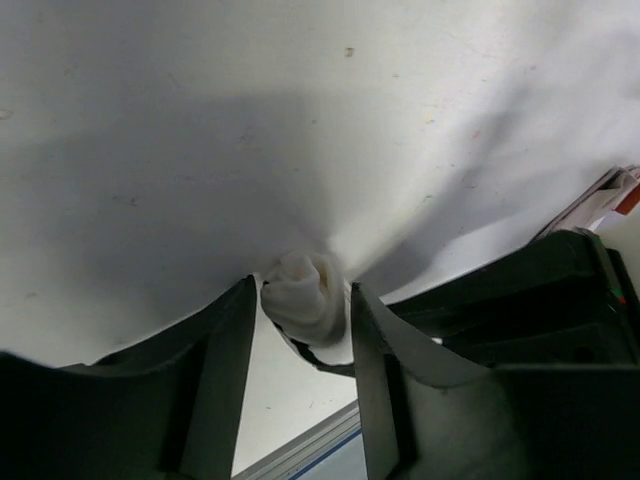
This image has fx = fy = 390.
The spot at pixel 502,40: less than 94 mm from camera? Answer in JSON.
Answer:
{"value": false}
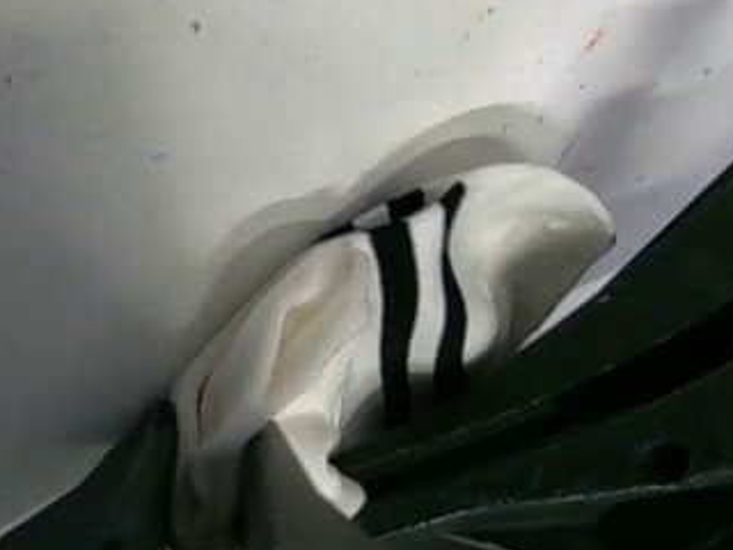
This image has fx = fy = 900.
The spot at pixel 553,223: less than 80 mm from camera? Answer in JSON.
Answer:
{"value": false}
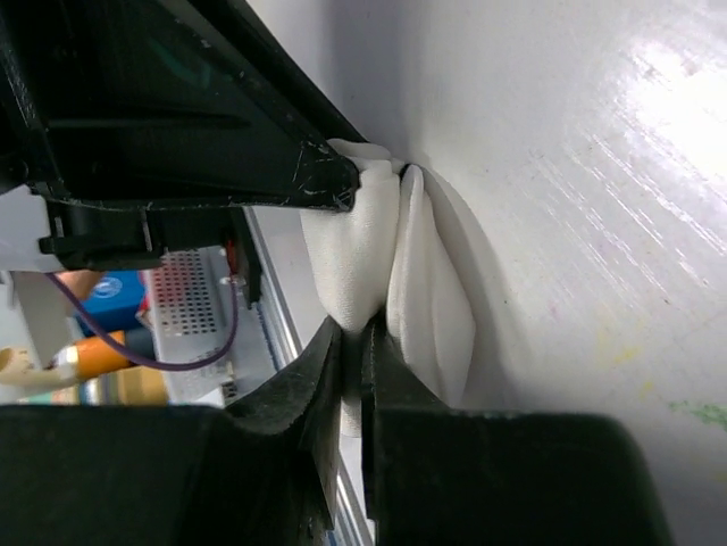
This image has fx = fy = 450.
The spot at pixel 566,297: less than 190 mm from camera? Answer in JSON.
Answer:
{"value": true}
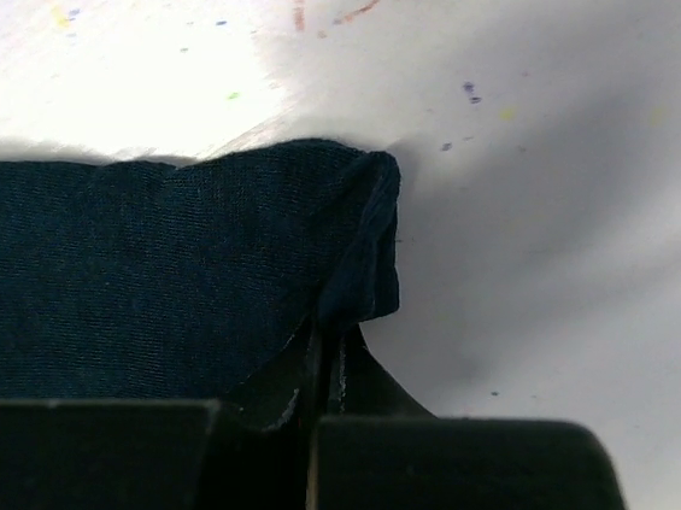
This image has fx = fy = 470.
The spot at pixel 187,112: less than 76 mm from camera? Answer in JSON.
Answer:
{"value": false}
